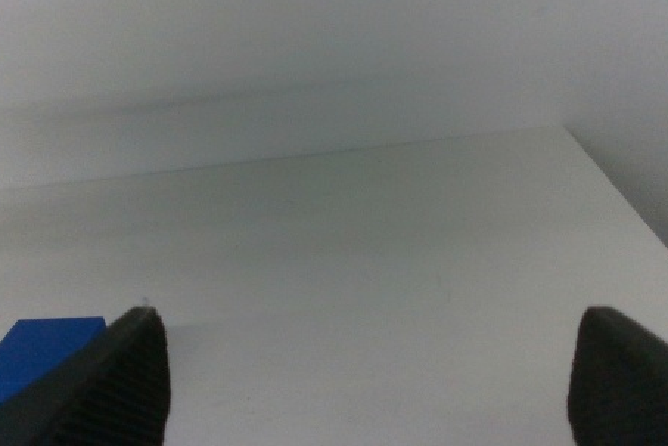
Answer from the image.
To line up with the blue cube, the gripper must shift left.
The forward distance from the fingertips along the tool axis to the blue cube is 19.9 cm.
